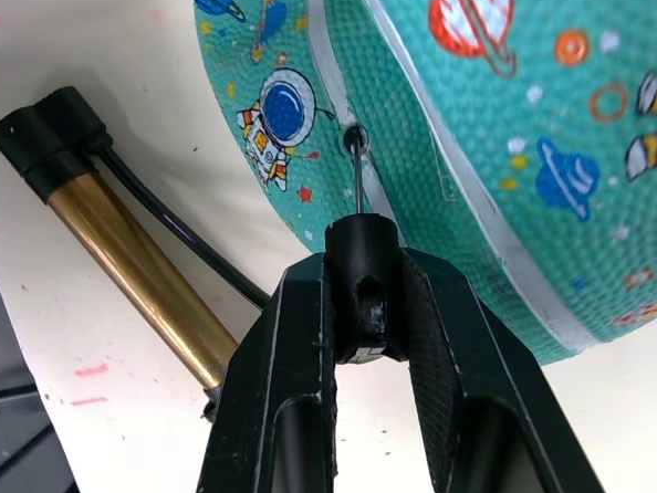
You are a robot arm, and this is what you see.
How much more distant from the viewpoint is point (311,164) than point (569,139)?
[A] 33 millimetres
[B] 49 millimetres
B

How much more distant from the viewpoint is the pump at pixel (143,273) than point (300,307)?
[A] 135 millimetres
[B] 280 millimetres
A

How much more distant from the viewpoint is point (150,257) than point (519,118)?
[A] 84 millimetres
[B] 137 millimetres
B

